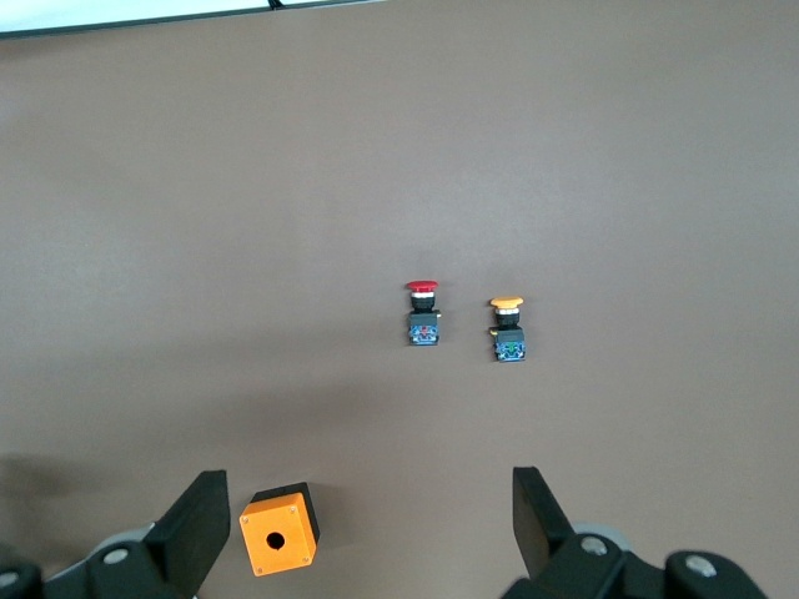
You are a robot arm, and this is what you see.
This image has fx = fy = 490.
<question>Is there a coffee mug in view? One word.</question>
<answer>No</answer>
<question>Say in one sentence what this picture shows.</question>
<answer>A wrist-camera view of a plain grey-beige surface with two small capped button-like parts, an orange box-like part with a round hole, and dark gripper fingers at the bottom edge.</answer>
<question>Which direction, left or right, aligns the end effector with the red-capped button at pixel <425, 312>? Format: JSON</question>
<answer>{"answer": "right"}</answer>
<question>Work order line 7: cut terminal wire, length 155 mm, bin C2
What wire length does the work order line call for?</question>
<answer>155 mm</answer>
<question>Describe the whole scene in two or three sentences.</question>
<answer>The camera looks at a mostly bare grey-beige surface, with a bright strip at the top left corner. Two small parts with blue bases, one capped red and one capped yellow-orange, sit near the middle, and an orange and black block with a dark round hole is lower left. Dark gripper fingers come in from both bottom corners.</answer>
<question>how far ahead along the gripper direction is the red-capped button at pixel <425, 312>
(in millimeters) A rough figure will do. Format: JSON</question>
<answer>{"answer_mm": 434}</answer>
